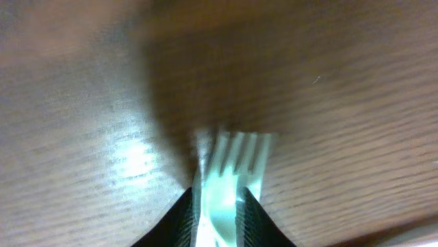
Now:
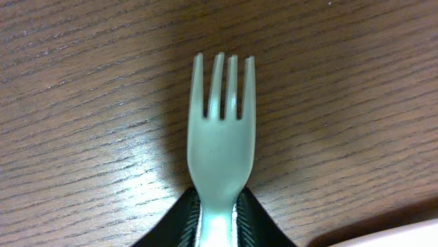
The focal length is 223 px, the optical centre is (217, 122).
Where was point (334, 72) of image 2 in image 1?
[316, 135]
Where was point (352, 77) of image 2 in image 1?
[331, 139]
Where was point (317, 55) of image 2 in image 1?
[301, 122]
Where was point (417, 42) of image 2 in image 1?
[388, 112]
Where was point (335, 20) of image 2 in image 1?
[319, 93]
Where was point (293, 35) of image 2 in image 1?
[281, 105]
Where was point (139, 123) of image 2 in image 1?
[137, 176]
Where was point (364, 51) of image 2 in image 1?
[343, 118]
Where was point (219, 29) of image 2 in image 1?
[212, 99]
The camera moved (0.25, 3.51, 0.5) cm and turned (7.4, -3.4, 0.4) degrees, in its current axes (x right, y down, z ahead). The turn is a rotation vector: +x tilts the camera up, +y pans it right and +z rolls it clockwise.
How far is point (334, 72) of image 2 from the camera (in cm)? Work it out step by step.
Same point in image 1: (316, 135)
Lens distortion: small
Without the rotation = (316, 135) rotated by (-7.4, 3.4, -0.4) degrees = (334, 164)
Disparity in y = 164 − 72 = 92 px
Pixels from centre = 164 − 122 = 42 px
Depth = (focal length × move down − pixels from centre × move ahead) / disparity = (223 × 3.51 − 42 × 0.5) / 92 = (782.73 − 21) / 92 = 761.73 / 92 = 8.3 cm
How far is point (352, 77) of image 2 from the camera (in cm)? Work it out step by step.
Same point in image 1: (331, 139)
Lens distortion: small
Without the rotation = (331, 139) rotated by (-7.4, 3.4, -0.4) degrees = (351, 169)
Disparity in y = 169 − 77 = 92 px
Pixels from centre = 169 − 122 = 47 px
Depth = (focal length × move down − pixels from centre × move ahead) / disparity = (223 × 3.51 − 47 × 0.5) / 92 = (782.73 − 23.5) / 92 = 759.23 / 92 = 8.3 cm
